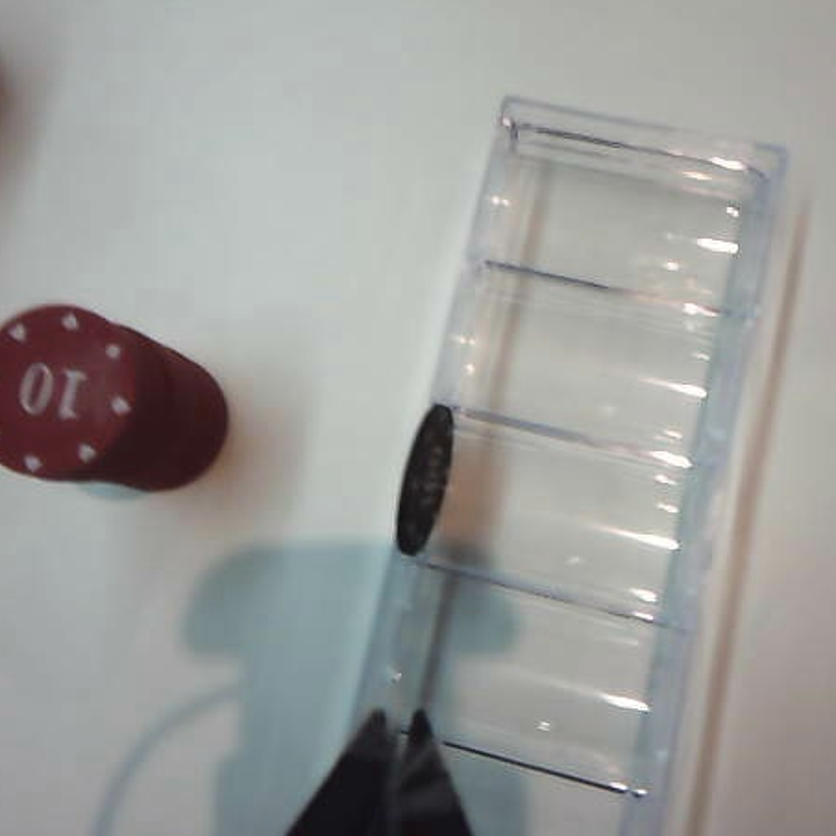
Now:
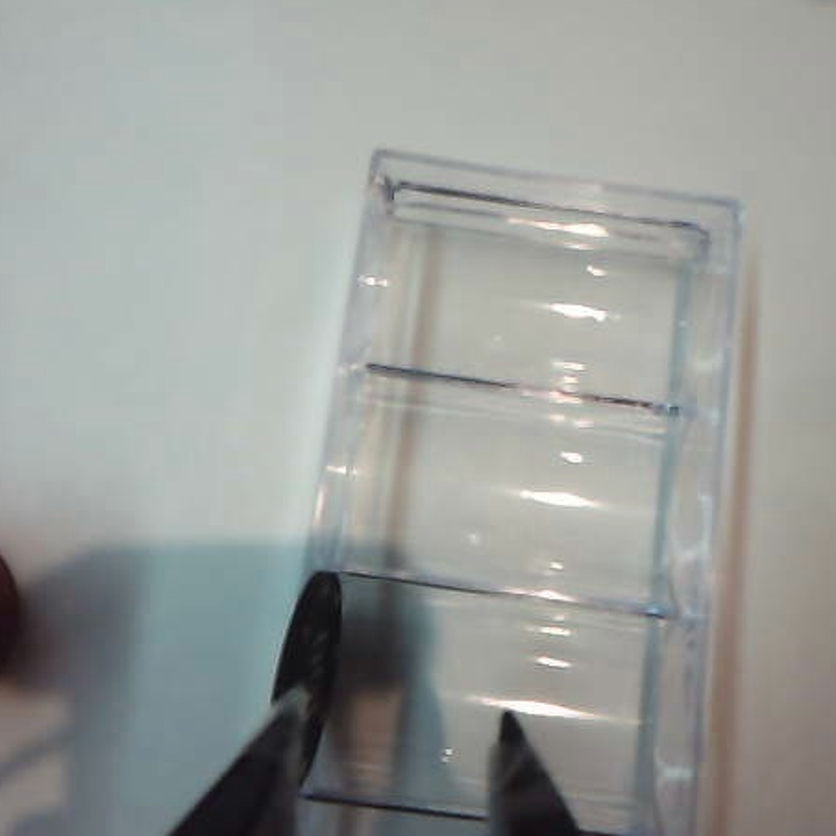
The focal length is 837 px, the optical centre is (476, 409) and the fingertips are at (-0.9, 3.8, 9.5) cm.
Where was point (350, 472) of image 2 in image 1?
[467, 342]
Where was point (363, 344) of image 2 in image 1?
[484, 247]
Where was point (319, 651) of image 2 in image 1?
[436, 459]
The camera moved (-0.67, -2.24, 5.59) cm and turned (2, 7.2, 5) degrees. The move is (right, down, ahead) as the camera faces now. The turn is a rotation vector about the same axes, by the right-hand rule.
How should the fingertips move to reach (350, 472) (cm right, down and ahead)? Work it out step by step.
In image 1: (467, 342)
Lens distortion: small
Without the rotation = (467, 342) rotated by (-2, -7.2, -5) degrees = (357, 376)
Parallax in y = 376 - 472 = -96 px
Pixels from centre = 376 - 409 = -33 px
Depth = (focal length * move down - pixels from centre * move ahead) / parallax = (837 * (-2.24) - (-33) * 5.59) / (-96) = (-1874.88 - (-184.47)) / (-96) = -1690.41 / (-96) = 17.6 cm
Right of the camera = (x - centre x) * depth / focal length = (350 - 476) * 17.6 / 837 = -2.6 cm
Down from the camera = (y - centre y) * depth / focal length = (472 - 409) * 17.6 / 837 = 1.3 cm
From the fingertips = (right, down, depth) - fingertips = (-2.6, 1.3, 17.6) - (-0.9, 3.8, 9.5) = (-1.7, -2.5, 8.1) cm
If I closed now, would that point be between the fingertips? no
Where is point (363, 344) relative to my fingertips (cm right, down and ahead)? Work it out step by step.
In image 1: (484, 247)
Lens distortion: small
Without the rotation = (484, 247) rotated by (-2, -7.2, -5) degrees = (366, 281)
Parallax in y = 281 - 344 = -63 px
Pixels from centre = 281 - 409 = -128 px
Depth = (focal length * move down - pixels from centre * move ahead) / parallax = (837 * (-2.24) - (-128) * 5.59) / (-63) = (-1874.88 - (-715.52)) / (-63) = -1159.36 / (-63) = 18.4 cm
Right of the camera = (x - centre x) * depth / focal length = (363 - 476) * 18.4 / 837 = -2.5 cm
Down from the camera = (y - centre y) * depth / focal length = (344 - 409) * 18.4 / 837 = -1.4 cm
From the fingertips = (right, down, depth) - fingertips = (-2.5, -1.4, 18.4) - (-0.9, 3.8, 9.5) = (-1.6, -5.2, 8.9) cm
If I closed now, would that point be between the fingertips? no
